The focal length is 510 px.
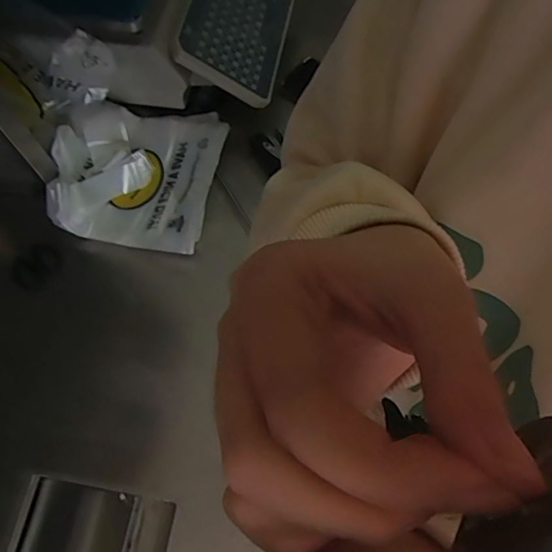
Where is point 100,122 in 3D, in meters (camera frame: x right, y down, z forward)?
(-0.242, -0.212, 0.708)

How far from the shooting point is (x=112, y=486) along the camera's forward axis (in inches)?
22.48

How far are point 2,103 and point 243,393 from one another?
0.597 meters

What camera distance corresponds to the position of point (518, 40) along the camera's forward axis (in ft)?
0.677

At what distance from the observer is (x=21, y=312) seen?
740 millimetres

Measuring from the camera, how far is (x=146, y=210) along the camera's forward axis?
0.694 metres

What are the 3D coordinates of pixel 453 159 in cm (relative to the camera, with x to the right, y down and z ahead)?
(8.4, -5.5, 24.3)

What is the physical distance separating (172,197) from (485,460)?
2.064 ft

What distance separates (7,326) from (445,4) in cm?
71.6

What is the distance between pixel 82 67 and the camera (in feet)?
2.125

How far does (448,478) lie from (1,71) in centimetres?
68.2

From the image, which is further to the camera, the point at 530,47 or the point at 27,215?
the point at 27,215

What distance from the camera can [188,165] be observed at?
0.705 m

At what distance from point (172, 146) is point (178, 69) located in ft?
0.369

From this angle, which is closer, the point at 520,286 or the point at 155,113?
the point at 520,286

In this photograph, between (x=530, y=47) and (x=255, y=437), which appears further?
(x=530, y=47)

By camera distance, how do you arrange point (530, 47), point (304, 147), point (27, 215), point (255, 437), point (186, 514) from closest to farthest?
1. point (255, 437)
2. point (530, 47)
3. point (304, 147)
4. point (186, 514)
5. point (27, 215)

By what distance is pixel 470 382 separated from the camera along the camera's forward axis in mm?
109

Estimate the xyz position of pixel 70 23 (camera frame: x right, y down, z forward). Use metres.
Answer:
(-0.243, -0.298, 0.606)

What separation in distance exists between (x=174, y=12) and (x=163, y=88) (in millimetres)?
106

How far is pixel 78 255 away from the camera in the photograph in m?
0.719

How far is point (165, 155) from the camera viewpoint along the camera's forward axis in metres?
0.721

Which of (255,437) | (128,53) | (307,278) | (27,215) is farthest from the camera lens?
(27,215)
